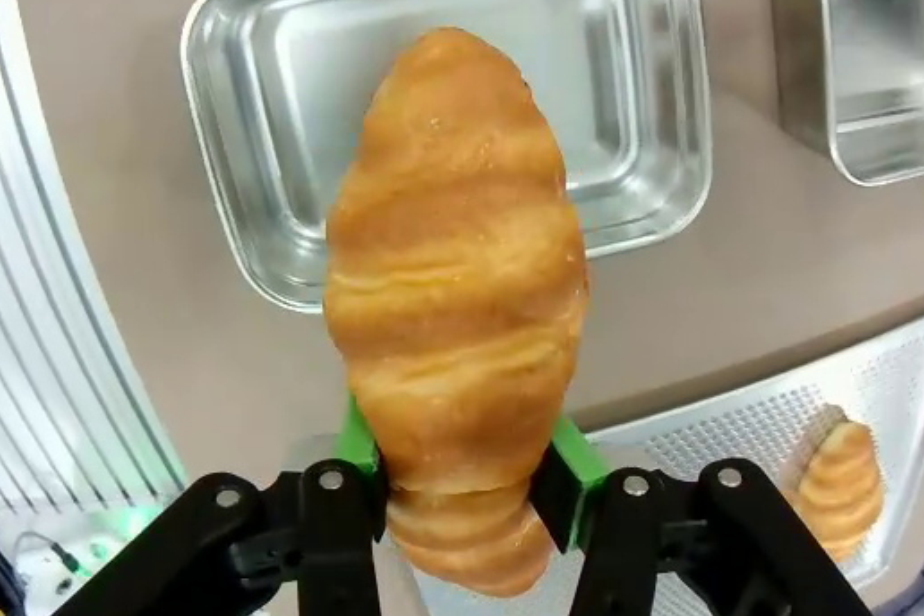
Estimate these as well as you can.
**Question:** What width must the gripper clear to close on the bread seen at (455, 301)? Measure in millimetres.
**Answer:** 47

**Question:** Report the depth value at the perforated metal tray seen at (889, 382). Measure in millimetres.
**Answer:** 371

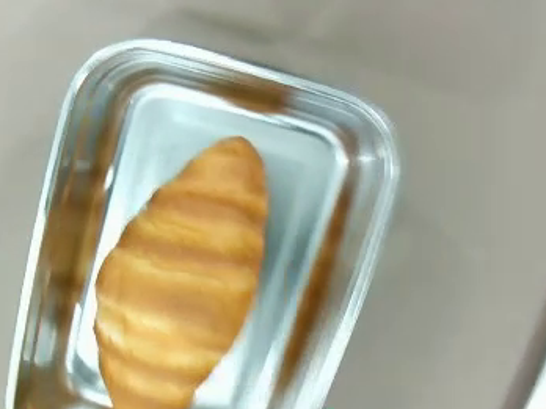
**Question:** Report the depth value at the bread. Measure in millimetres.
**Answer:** 230

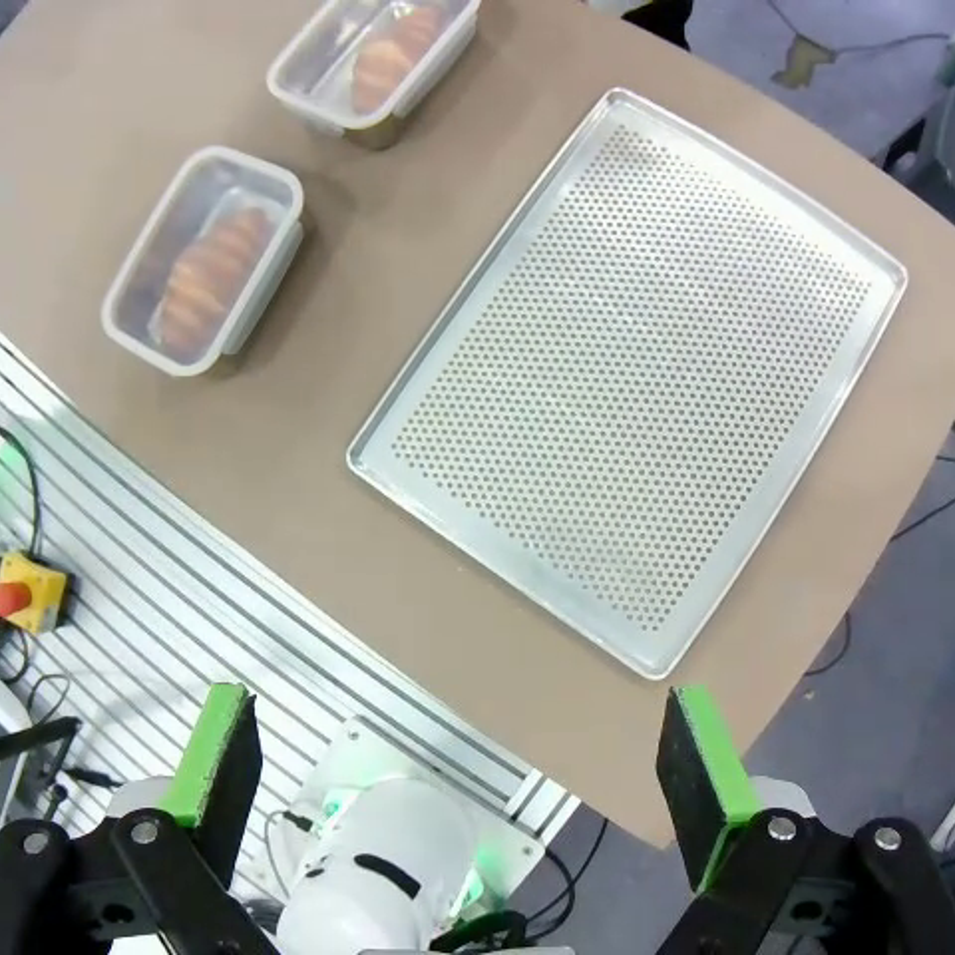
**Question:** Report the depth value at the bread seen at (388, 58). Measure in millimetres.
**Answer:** 559

